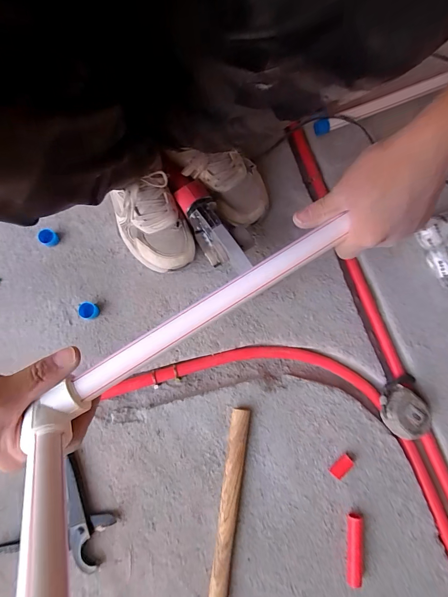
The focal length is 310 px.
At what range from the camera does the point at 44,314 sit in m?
0.546

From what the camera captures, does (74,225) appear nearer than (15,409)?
No

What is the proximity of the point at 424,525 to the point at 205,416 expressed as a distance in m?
0.366

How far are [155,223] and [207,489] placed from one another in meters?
0.428

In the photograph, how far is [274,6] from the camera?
0.694ft

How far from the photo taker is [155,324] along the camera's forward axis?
0.542 m

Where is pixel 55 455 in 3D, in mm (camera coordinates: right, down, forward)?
(-123, 115, 230)

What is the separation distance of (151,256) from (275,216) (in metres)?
0.238

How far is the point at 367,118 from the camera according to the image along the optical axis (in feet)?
1.945

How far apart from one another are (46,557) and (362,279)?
0.556 m

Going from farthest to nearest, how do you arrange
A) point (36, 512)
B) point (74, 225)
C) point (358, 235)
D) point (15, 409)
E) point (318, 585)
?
1. point (74, 225)
2. point (318, 585)
3. point (358, 235)
4. point (15, 409)
5. point (36, 512)

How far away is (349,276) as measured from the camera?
1.871 feet

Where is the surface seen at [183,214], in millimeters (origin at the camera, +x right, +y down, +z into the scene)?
(-68, -142, 533)

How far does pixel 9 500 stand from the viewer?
48.7cm

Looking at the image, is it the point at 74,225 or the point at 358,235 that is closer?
the point at 358,235

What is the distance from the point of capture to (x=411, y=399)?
0.486 m

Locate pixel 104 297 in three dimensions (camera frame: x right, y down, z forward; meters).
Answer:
(-0.211, -0.001, 0.555)

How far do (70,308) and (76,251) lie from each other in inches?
4.21

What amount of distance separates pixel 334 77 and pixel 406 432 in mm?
473

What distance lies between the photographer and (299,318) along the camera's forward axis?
0.546 metres

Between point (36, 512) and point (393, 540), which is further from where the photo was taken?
point (393, 540)

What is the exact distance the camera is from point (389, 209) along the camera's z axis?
0.279 metres

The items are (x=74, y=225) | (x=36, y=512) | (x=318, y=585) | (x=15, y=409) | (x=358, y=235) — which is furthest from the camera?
(x=74, y=225)
